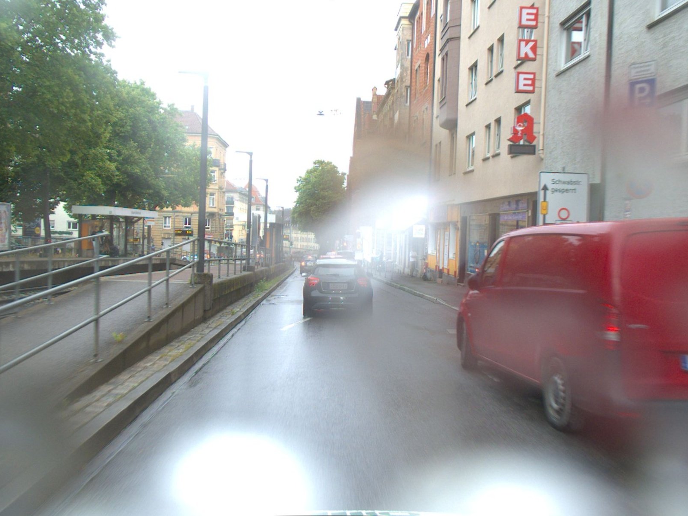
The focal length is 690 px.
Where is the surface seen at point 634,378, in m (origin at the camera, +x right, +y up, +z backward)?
(2.22, -0.88, -5.37)

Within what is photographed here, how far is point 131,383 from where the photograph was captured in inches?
272

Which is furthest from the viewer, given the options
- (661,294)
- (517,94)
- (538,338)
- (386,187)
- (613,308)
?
(386,187)

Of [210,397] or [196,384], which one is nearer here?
[210,397]

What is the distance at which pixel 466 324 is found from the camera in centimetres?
1008

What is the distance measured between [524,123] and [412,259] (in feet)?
81.8

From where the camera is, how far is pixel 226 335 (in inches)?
500

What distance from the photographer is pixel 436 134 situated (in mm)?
39086

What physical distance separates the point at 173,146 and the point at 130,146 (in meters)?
6.12

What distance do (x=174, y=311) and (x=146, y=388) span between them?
12.7ft

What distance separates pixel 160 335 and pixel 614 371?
6224 mm

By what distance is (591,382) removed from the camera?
5.72 m

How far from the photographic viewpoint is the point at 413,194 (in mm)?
47517

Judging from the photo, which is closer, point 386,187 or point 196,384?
point 196,384

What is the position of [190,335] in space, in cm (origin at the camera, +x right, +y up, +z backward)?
(-256, -123, -1153)

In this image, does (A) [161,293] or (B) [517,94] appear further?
(B) [517,94]

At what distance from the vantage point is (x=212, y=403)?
6.92 metres

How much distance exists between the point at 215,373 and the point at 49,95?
23.8m

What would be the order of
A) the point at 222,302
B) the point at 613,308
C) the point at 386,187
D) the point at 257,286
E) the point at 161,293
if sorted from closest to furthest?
the point at 613,308 < the point at 161,293 < the point at 222,302 < the point at 257,286 < the point at 386,187

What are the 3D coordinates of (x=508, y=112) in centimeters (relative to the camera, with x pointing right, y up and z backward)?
(554, 468, -2356)

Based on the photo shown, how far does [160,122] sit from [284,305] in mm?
48255

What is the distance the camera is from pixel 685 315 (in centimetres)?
542

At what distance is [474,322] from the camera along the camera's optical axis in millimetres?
9394
